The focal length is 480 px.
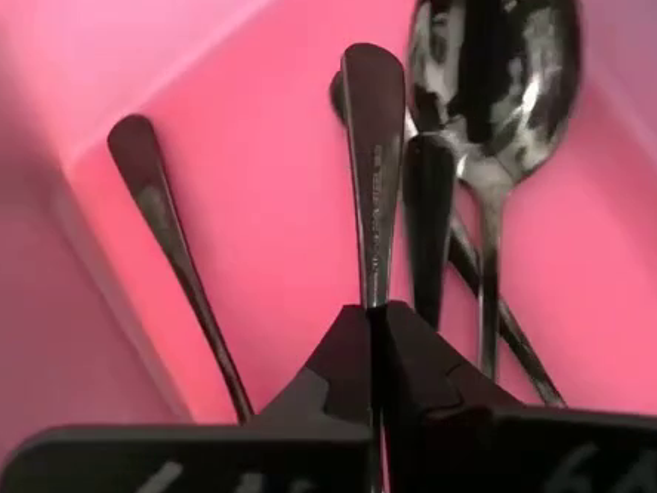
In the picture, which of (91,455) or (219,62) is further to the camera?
(219,62)

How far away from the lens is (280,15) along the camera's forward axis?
0.156 metres

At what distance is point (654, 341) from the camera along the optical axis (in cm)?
13.8

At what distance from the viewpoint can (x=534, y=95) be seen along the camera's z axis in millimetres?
125

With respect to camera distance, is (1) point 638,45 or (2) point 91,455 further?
(1) point 638,45

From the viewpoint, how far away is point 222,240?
159 millimetres

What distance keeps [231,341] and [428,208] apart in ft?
0.256

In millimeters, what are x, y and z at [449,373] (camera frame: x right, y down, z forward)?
(18, 19, 72)

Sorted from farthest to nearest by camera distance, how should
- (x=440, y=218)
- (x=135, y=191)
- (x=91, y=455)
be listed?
(x=135, y=191)
(x=440, y=218)
(x=91, y=455)

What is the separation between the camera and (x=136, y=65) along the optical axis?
6.26 inches

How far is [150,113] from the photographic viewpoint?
165mm

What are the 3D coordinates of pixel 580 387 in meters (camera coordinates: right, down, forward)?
(0.074, 0.041, 0.142)

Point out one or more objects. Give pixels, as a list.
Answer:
- plain metal spoon (370, 169)

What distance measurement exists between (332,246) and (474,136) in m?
0.054

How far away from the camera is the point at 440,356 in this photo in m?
0.078

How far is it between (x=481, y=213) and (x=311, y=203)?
0.052 m

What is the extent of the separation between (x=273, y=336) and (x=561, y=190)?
100 mm

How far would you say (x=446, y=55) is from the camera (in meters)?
0.128
